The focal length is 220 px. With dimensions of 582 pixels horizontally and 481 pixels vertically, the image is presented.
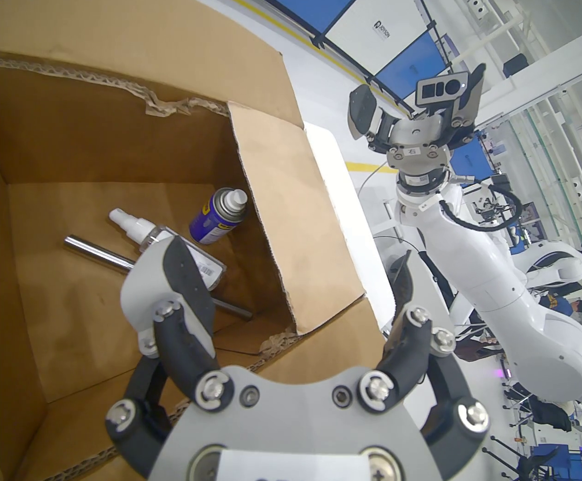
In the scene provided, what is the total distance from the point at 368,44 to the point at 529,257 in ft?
9.939

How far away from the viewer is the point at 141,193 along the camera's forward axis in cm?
28.0

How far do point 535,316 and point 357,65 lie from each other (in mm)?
3763

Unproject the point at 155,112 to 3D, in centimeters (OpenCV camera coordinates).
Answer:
(-11.6, -10.9, 18.4)

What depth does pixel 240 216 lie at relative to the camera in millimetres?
257

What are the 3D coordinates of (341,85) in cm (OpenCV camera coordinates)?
(60.3, -187.1, 258.6)

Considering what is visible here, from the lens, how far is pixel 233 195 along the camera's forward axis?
0.242m

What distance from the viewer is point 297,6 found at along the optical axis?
79.32 inches

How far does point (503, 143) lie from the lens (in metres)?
5.387

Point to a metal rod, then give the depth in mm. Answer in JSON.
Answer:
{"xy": [91, 247], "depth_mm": 227}

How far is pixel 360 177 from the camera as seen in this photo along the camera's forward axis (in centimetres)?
216.6

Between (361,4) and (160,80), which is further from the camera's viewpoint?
(361,4)

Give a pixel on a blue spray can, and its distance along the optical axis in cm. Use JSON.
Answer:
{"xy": [217, 216], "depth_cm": 24.7}

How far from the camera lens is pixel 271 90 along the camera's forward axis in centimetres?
26.5

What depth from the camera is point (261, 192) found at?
0.208 meters

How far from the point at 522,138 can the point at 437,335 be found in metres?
8.211

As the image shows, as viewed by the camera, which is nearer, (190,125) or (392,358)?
(392,358)

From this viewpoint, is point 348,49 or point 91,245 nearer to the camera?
point 91,245

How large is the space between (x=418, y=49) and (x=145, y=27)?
4.282 metres
